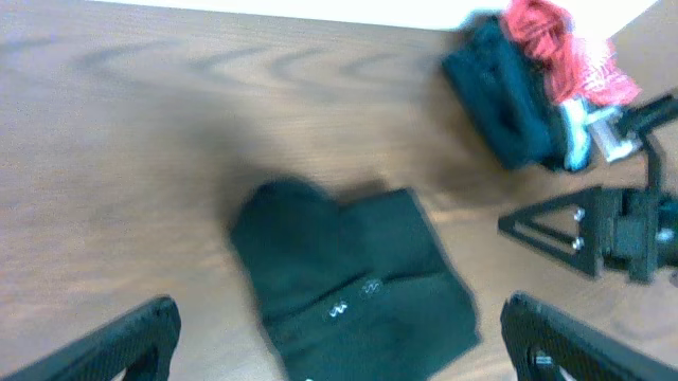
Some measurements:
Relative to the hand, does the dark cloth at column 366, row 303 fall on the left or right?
right
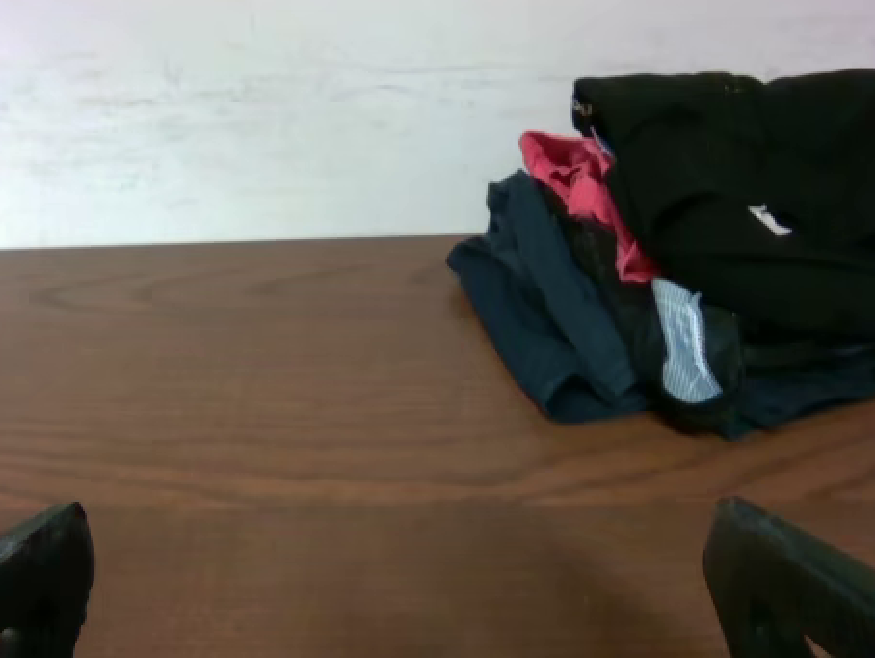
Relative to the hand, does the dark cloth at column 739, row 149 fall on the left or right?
right
